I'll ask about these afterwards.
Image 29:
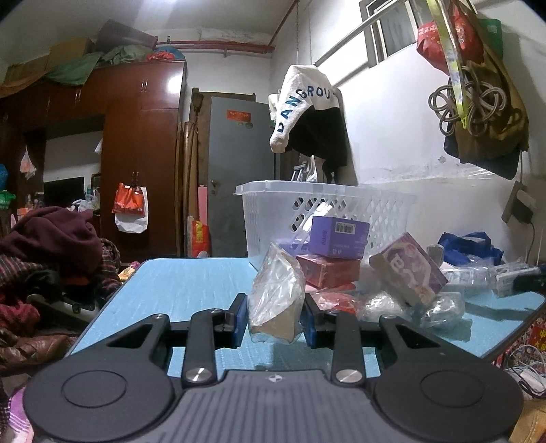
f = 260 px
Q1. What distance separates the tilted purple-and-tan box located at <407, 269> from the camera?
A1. 0.21 meters

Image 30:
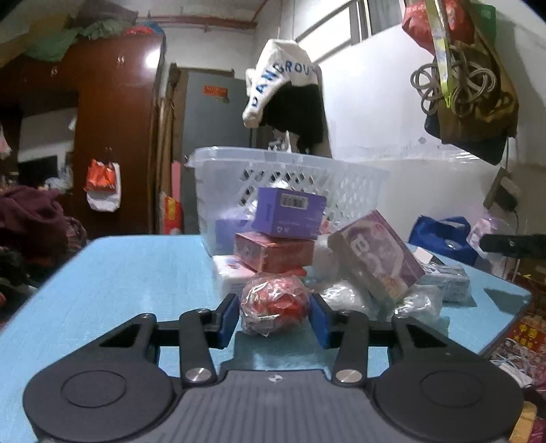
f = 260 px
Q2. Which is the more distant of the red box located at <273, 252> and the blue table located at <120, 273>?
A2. the blue table

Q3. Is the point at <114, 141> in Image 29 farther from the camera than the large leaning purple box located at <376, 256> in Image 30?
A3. yep

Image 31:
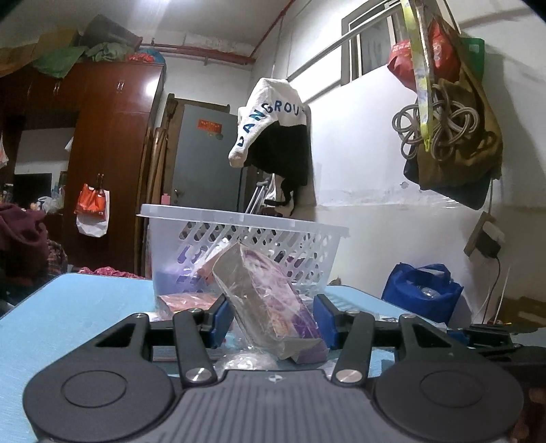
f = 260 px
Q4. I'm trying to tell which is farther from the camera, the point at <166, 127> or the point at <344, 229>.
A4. the point at <166, 127>

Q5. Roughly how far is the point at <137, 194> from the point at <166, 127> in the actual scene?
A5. 0.99 meters

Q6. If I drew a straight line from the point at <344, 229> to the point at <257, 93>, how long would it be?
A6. 1.25 meters

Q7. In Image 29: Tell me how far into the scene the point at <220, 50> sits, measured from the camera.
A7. 2.55 meters

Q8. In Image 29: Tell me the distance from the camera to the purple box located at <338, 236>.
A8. 0.24 meters

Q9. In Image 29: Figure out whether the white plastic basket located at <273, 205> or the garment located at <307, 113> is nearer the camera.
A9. the white plastic basket

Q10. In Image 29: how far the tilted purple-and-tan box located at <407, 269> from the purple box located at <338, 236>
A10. 0.07 meters

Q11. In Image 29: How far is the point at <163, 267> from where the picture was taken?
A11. 0.38 meters

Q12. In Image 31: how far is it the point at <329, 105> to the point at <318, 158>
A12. 0.33 meters

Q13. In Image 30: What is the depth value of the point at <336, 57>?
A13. 1.17 meters

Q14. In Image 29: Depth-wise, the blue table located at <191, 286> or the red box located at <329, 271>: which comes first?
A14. the red box

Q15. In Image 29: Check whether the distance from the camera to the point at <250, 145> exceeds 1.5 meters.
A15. yep

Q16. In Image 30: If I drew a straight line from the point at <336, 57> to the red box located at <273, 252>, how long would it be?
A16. 1.51 meters

